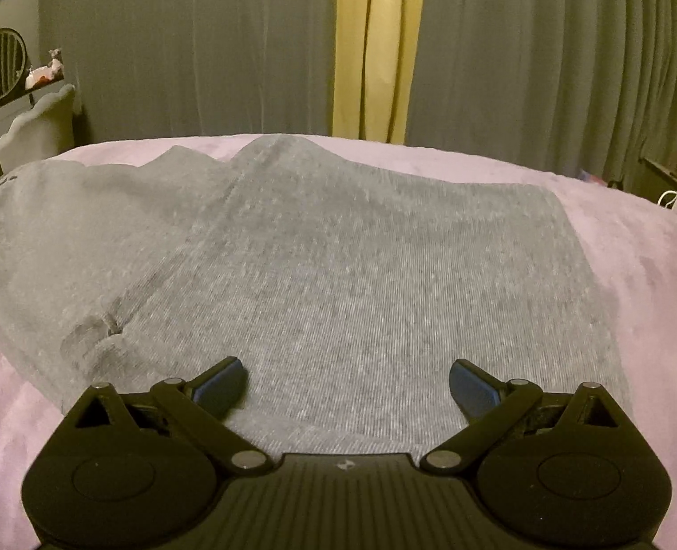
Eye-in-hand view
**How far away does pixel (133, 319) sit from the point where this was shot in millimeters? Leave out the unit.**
141

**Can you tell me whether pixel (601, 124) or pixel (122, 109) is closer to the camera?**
pixel (601, 124)

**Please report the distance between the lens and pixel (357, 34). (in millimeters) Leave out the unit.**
883

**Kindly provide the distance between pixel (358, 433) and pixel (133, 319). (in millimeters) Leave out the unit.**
119

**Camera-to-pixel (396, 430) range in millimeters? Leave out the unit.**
115

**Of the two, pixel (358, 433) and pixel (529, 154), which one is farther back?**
pixel (529, 154)

